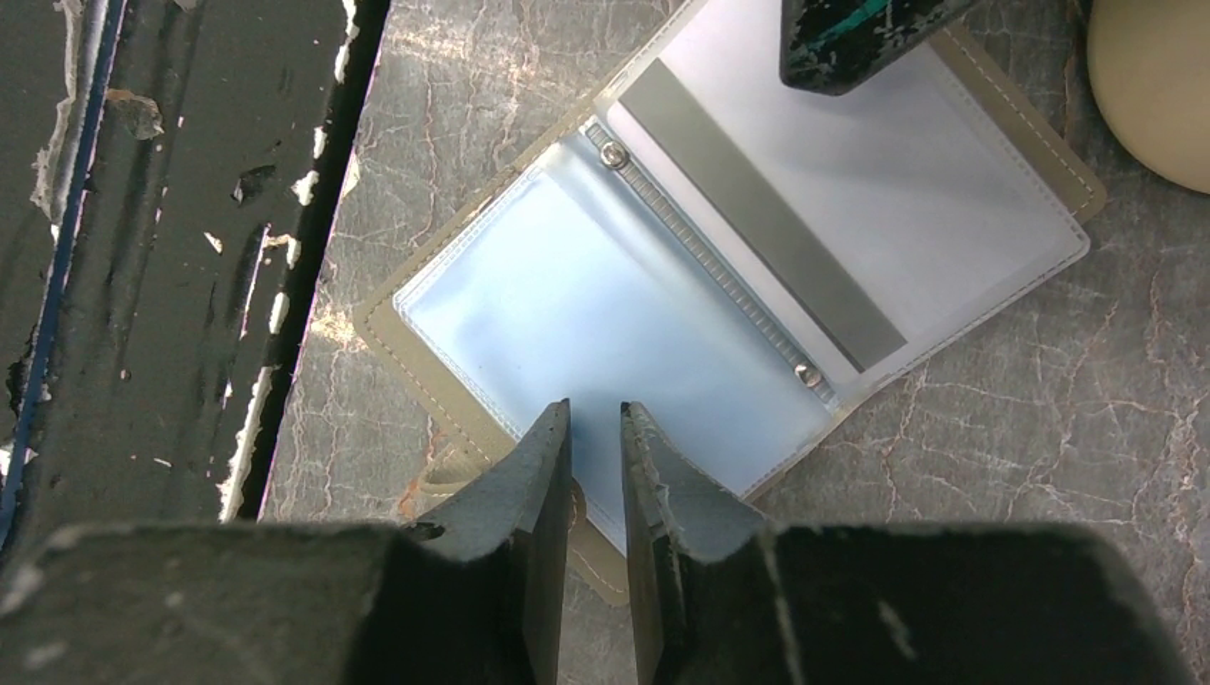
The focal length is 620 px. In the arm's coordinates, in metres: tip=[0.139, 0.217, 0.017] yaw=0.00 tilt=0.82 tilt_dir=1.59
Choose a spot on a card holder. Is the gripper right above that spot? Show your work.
Card holder: at (594, 293)
Spot straight below the gripper: (596, 410)
Offset right in the image ~ 0.000 m
Offset up in the image ~ 0.029 m
Image right, in the arm's axes = (cos(yaw), sin(yaw)) = (cos(0.00), sin(0.00)) = (1.000, 0.000)
Image up, in the arm's axes = (-sin(yaw), cos(yaw)) = (0.000, 1.000)
Move = offset right * image right + offset up * image up = 0.000 * (1.000, 0.000) + 0.029 * (0.000, 1.000) = (0.000, 0.029) m
Target = tip + move = (0.139, 0.217) + (0.000, 0.029) = (0.139, 0.246) m
Distance to move = sqrt(0.000**2 + 0.029**2) = 0.029 m
Lined up (within 0.02 m)? 0.029 >= 0.02, so no
